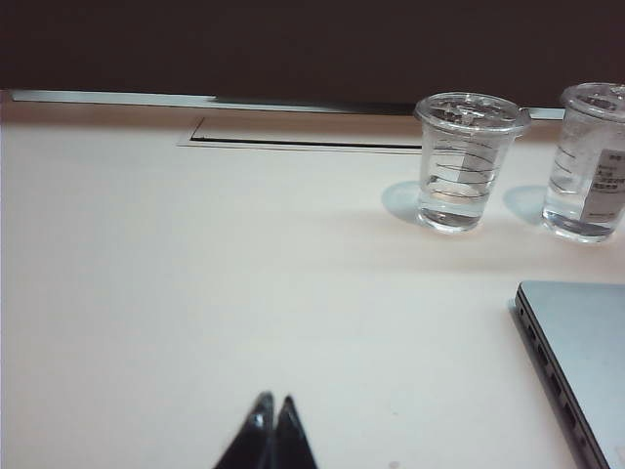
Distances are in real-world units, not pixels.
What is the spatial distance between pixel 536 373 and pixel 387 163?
325 mm

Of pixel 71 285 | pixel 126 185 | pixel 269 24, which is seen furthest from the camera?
pixel 269 24

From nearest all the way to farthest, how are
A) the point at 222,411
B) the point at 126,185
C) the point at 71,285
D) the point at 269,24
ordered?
1. the point at 222,411
2. the point at 71,285
3. the point at 126,185
4. the point at 269,24

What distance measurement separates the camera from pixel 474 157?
380 millimetres

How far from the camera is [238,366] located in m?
0.280

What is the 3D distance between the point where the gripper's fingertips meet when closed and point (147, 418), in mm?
187

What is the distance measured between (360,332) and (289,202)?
18.9cm

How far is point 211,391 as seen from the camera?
0.264m

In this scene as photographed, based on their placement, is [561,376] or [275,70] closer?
[561,376]

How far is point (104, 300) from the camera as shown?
0.324 m

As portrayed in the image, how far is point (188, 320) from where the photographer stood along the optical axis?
31.1 cm

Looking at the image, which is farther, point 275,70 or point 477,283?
point 275,70

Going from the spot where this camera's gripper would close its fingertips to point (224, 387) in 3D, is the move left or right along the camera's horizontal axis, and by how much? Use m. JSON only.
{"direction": "left", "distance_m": 0.049}

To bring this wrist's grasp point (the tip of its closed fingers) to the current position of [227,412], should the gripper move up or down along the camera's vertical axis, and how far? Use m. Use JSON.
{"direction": "down", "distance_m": 0.063}

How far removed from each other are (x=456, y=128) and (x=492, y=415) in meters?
0.220

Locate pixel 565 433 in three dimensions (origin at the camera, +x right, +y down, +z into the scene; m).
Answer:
(0.138, 0.111, 0.250)

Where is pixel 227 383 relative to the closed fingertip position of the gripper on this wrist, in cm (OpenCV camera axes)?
(-4.7, 5.2, 17.4)

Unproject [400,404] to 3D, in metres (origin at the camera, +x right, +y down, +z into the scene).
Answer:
(0.047, 0.099, 0.262)

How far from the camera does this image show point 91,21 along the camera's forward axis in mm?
603

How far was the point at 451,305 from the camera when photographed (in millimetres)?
336

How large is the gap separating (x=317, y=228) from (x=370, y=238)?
5.1 centimetres

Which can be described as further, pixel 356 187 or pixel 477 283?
pixel 356 187

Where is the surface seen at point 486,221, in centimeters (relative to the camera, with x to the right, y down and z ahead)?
(16.6, -1.4, 44.4)

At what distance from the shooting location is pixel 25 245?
375mm

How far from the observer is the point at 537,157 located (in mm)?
586

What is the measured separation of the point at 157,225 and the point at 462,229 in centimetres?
28.7

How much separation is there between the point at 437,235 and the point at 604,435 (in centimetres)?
21.7
